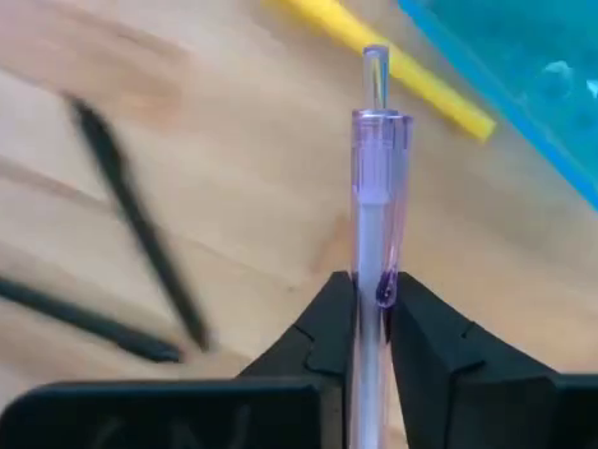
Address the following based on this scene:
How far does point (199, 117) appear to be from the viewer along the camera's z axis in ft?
0.669

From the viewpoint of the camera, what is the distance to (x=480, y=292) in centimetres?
17.7

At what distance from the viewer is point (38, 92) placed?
228 millimetres

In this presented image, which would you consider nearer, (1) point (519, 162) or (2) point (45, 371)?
(1) point (519, 162)

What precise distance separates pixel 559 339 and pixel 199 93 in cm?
19.8

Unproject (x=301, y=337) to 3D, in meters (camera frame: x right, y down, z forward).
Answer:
(0.001, 0.019, 0.070)

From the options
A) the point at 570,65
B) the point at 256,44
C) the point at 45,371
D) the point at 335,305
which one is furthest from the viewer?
the point at 45,371

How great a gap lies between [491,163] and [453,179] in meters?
0.017

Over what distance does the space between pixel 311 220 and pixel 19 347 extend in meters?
0.195

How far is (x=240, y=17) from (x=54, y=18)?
0.100 meters

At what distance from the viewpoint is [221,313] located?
21.6 centimetres

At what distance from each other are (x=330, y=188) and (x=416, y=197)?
0.039m

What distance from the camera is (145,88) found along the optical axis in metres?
0.210

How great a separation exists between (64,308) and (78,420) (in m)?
0.239

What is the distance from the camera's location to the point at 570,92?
5.96 inches

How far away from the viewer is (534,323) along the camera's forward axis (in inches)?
6.75

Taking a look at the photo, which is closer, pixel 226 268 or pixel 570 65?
pixel 570 65

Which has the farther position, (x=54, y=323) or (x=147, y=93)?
(x=54, y=323)

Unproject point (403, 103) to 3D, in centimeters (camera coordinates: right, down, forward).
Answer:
(4.5, -5.2, 17.4)

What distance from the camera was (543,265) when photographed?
0.167 metres

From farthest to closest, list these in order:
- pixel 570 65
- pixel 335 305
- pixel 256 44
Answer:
pixel 256 44 → pixel 570 65 → pixel 335 305

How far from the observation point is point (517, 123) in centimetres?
15.7

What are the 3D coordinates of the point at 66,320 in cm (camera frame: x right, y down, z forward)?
(-12.9, 5.4, 24.6)
